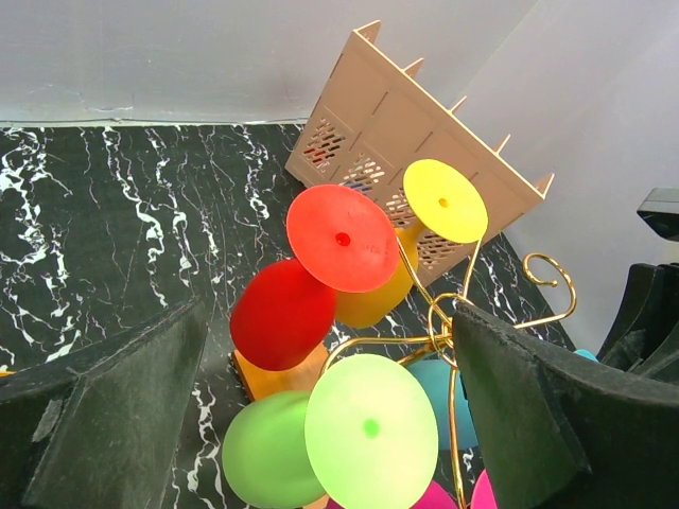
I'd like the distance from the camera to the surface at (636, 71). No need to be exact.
Maybe 70 centimeters.
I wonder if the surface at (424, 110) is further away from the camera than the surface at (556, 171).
no
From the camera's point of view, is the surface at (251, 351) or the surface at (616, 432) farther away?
The surface at (251, 351) sits farther back.
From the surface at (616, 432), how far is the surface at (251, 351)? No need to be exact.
Looks like 31 centimeters.
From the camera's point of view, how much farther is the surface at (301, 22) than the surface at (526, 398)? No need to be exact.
I'd say 56 centimeters.
